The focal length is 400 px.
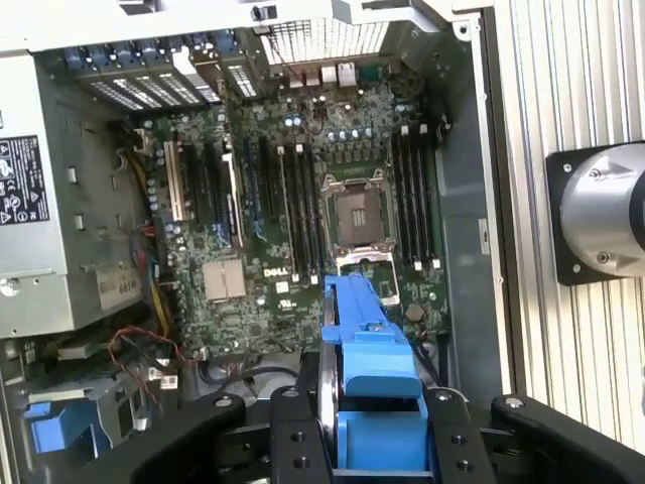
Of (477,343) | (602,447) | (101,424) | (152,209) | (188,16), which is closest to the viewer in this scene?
(602,447)

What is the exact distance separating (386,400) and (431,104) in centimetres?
39.9

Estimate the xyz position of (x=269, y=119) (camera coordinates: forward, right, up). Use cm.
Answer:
(45.0, -5.9, 14.4)

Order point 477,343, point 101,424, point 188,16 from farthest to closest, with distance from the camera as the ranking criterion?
point 477,343 > point 101,424 > point 188,16

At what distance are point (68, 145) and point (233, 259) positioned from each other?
0.640ft

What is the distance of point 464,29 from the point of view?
30.3 cm

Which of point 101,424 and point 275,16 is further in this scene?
point 101,424

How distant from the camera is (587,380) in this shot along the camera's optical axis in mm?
496

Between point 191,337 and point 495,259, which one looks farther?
point 191,337

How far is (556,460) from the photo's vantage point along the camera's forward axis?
96mm

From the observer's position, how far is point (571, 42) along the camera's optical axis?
1.527 feet

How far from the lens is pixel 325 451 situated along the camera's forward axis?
8.6 centimetres

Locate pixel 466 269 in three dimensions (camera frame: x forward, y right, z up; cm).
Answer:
(39.8, 14.4, -2.2)

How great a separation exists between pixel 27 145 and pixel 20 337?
161 millimetres

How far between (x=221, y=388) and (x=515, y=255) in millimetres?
353

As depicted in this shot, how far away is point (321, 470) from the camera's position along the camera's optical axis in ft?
0.257

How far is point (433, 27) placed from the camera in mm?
311

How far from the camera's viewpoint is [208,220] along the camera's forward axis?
0.455 meters

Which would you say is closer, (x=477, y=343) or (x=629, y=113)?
(x=477, y=343)

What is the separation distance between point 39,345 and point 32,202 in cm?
13.2

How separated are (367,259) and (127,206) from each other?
0.266m

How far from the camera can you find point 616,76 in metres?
0.473

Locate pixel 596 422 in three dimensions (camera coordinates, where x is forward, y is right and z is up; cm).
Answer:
(49.5, 34.4, -22.0)
